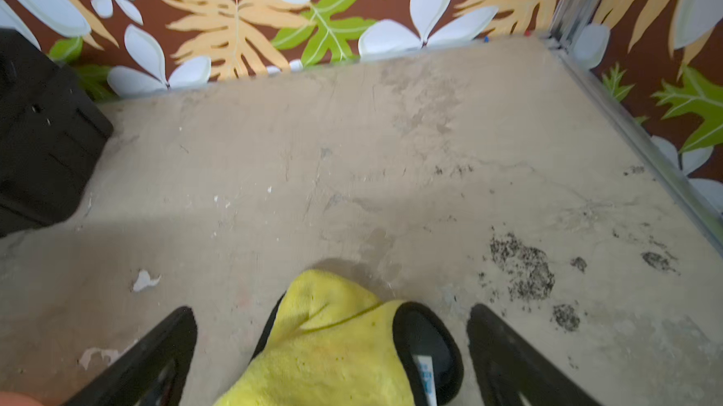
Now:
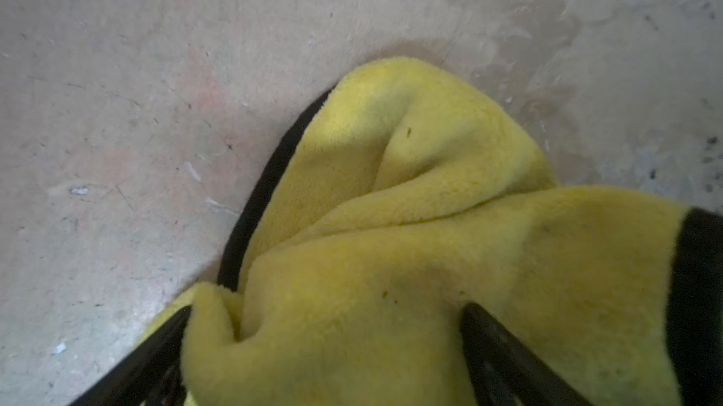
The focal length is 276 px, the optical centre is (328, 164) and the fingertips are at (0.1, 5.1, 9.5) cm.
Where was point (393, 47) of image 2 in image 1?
[317, 264]
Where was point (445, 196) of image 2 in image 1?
[329, 319]
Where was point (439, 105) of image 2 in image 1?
[323, 285]
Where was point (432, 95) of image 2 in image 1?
[319, 281]
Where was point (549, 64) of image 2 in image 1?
[385, 257]
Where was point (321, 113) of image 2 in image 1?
[283, 298]
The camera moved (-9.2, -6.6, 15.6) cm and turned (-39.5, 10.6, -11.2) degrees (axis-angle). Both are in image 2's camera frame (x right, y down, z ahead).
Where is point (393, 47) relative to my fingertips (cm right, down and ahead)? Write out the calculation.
Same point in image 1: (317, 264)
Lens distortion: small
Without the rotation = (317, 264) rotated by (39.5, -10.6, 11.2) degrees = (263, 57)
Shift in x = 263 - 393 = -130 px
Pixels from centre = 263 - 328 = -65 px
Depth = (focal length × move right - pixels from centre × move ahead) / shift = (276 × (-9.2) - (-65) × 15.6) / (-130) = (-2539.2 - (-1014)) / (-130) = -1525.2 / (-130) = 11.7 cm
Right of the camera ≈ 2.8 cm
Down from the camera ≈ -4.7 cm
Offset = (right, down, depth) - fingertips = (2.8, -4.7, 11.7) - (0.1, 5.1, 9.5) = (2.7, -9.8, 2.2) cm
Is that point where the fingertips would close? no
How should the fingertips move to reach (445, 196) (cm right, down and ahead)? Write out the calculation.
Same point in image 1: (329, 319)
Lens distortion: small
Without the rotation = (329, 319) rotated by (39.5, -10.6, 11.2) degrees = (269, 109)
Shift in x = 269 - 445 = -176 px
Pixels from centre = 269 - 328 = -59 px
Depth = (focal length × move right - pixels from centre × move ahead) / shift = (276 × (-9.2) - (-59) × 15.6) / (-176) = (-2539.2 - (-920.4)) / (-176) = -1618.8 / (-176) = 9.2 cm
Right of the camera = (x - centre x) × depth / focal length = (445 - 328) × 9.2 / 276 = 3.9 cm
Down from the camera = (y - centre y) × depth / focal length = (196 - 164) × 9.2 / 276 = 1.1 cm
Offset = (right, down, depth) - fingertips = (3.9, 1.1, 9.2) - (0.1, 5.1, 9.5) = (3.8, -4.0, -0.3) cm
Is that point where the fingertips would close? no
